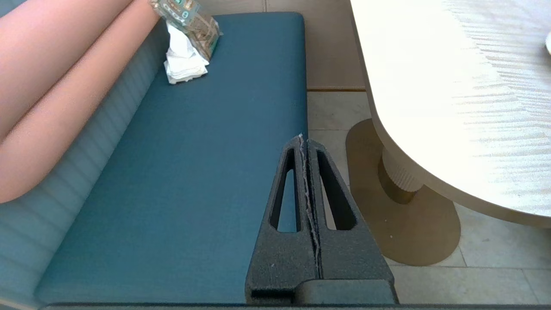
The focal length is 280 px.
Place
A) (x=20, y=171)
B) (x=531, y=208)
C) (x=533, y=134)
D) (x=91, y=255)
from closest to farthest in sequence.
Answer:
(x=531, y=208)
(x=533, y=134)
(x=20, y=171)
(x=91, y=255)

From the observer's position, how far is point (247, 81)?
0.959 metres

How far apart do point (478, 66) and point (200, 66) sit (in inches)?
32.25

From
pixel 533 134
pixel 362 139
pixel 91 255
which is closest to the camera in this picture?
pixel 533 134

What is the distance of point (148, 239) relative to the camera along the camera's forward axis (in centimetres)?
59.8

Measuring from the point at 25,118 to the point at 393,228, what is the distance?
44.84 inches

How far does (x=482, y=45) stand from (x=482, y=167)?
0.915 feet

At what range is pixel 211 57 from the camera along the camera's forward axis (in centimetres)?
107.3

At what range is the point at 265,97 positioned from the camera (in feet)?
2.953

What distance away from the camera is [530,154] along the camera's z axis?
1.038ft

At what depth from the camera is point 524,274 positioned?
3.202ft

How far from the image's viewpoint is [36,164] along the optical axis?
0.503m

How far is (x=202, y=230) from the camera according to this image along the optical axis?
0.606 metres

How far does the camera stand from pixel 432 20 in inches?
20.92

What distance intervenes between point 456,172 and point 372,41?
0.286 metres

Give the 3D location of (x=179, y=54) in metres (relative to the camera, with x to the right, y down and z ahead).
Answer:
(-0.336, -0.358, 0.965)

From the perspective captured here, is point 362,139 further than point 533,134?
Yes

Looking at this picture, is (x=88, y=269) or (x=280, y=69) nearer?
(x=88, y=269)

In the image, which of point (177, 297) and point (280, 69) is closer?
point (177, 297)

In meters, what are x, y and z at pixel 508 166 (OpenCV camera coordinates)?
(0.254, 0.010, 0.307)

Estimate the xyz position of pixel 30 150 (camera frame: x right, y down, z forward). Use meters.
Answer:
(-0.437, -0.014, 0.494)

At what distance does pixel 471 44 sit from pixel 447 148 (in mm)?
263

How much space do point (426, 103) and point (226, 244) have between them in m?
0.447
